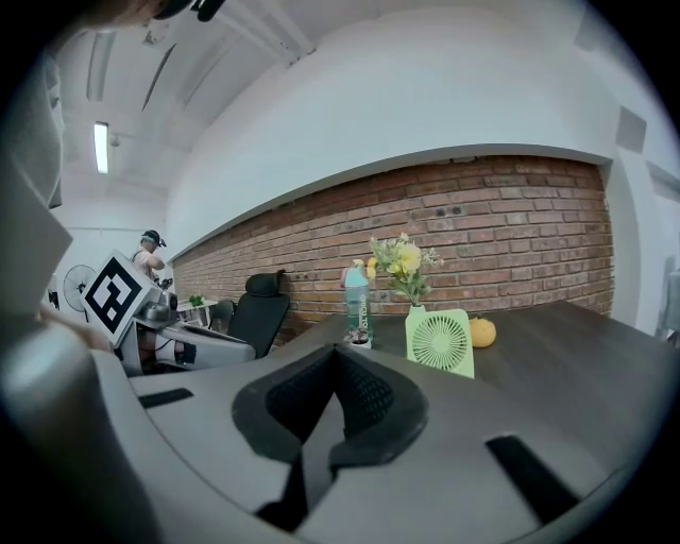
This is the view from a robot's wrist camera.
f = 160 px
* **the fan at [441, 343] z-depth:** 26 centimetres.
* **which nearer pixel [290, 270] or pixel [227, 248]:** Pixel [290, 270].
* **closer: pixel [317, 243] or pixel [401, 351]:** Pixel [401, 351].
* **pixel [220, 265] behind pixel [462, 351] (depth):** 118 centimetres.
